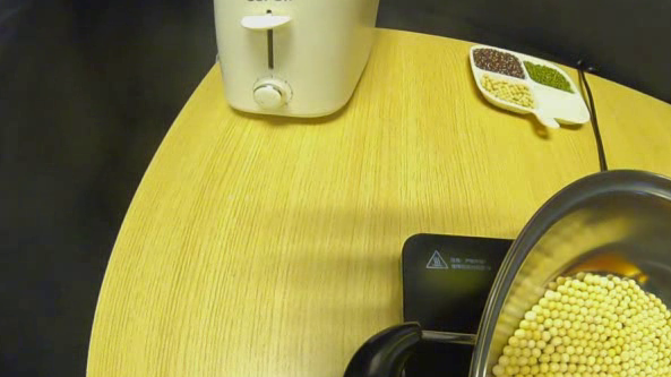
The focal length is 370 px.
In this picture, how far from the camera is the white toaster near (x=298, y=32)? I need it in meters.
Approximately 0.257 meters.
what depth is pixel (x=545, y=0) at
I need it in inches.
Approximately 16.0 inches.
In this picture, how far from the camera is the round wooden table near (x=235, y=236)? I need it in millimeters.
Approximately 264 millimeters.
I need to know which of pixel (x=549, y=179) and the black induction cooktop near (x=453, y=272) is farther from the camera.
Pixel (x=549, y=179).
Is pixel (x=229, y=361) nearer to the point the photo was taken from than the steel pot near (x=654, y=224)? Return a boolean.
False
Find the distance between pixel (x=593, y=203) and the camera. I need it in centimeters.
Approximately 14.6 centimeters.
